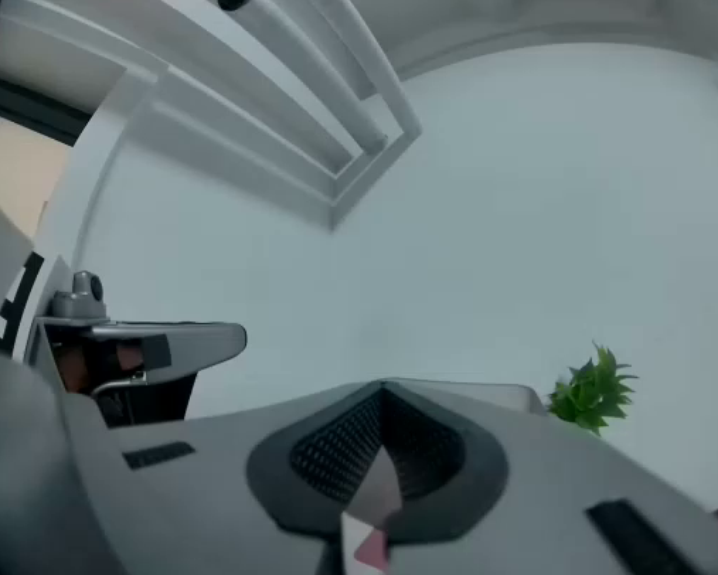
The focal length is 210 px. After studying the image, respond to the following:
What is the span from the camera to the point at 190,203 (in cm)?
55.4

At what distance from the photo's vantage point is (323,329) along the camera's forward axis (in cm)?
97.6

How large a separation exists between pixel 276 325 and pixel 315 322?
0.631 feet

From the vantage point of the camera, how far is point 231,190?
2.182 feet

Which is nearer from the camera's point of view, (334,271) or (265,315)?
(265,315)

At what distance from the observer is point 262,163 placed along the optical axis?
2.512 ft

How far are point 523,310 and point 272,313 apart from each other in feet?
2.854

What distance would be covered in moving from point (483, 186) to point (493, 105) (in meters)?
0.454

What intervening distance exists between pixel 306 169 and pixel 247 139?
1.054 feet

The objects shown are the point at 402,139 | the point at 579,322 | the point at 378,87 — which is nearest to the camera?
the point at 579,322

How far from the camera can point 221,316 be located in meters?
0.624

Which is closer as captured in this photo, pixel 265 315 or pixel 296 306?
pixel 265 315

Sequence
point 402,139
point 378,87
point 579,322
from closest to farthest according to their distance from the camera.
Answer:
point 579,322 → point 378,87 → point 402,139

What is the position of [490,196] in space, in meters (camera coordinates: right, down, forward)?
(0.481, -0.337, 0.660)

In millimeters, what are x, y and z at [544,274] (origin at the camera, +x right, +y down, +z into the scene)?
(593, -38, 541)

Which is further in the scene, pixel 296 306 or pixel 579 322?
pixel 296 306

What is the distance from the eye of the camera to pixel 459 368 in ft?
2.183

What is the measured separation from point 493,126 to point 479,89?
0.918 feet

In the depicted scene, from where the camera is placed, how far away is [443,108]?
797 millimetres

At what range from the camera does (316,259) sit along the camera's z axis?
0.979 m

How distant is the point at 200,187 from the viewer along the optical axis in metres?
0.578

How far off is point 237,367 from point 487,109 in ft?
4.682

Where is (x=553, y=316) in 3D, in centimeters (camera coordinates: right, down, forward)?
(60.4, 9.9, 51.4)
